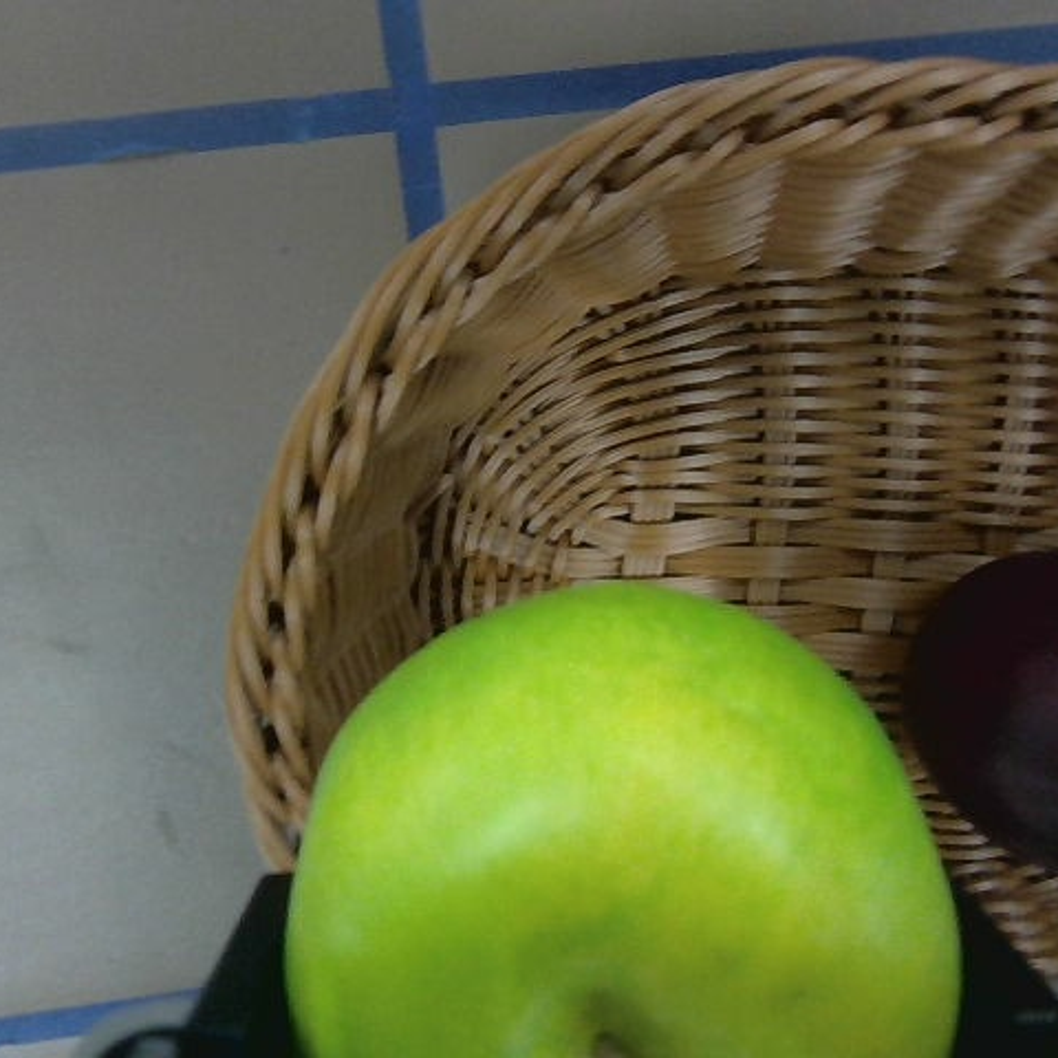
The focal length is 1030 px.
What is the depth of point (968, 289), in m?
0.266
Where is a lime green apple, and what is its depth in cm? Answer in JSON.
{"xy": [616, 825], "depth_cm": 10.1}
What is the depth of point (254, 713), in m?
0.209
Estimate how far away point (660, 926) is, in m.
0.101
